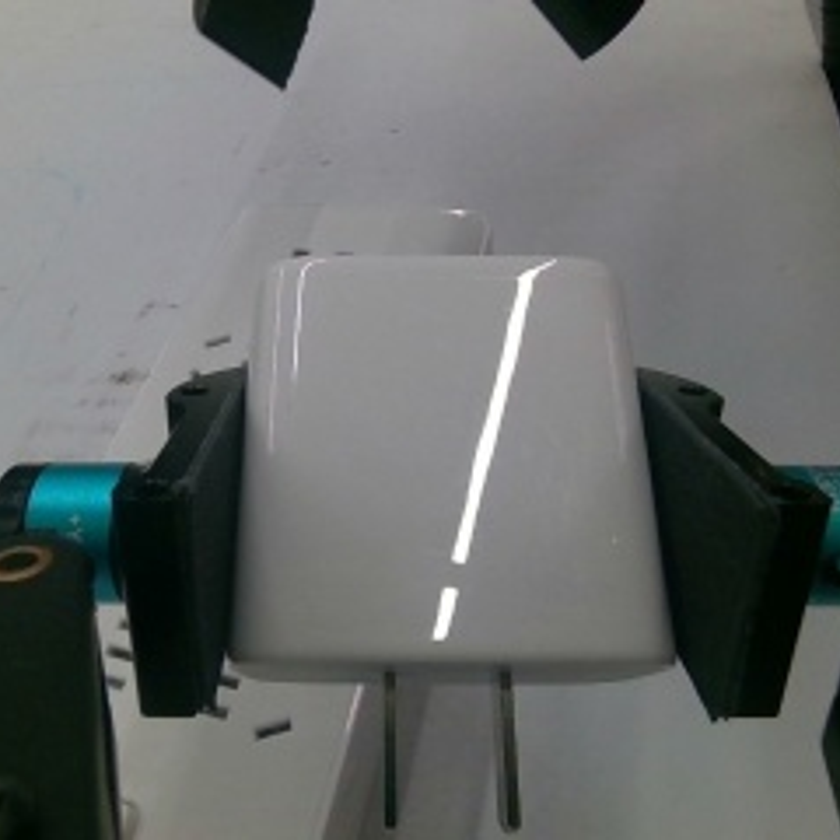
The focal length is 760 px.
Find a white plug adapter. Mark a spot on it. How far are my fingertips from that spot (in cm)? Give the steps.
Where the fingertips would meet: pixel (432, 470), depth ≈ 11.4 cm
White plug adapter: pixel (446, 523), depth ≈ 7.7 cm
Ahead = object depth - fingertip depth = 7.7 - 11.4 = -3.7 cm
Right of the fingertips ≈ -0.2 cm
Down from the fingertips ≈ 0.3 cm
Straight-line distance = √(ahead² + right² + down²) = √((-3.7)² + (-0.2)² + 0.3²) = 3.7 cm
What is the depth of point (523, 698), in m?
0.179
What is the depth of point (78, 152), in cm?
36.0
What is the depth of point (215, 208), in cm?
31.5
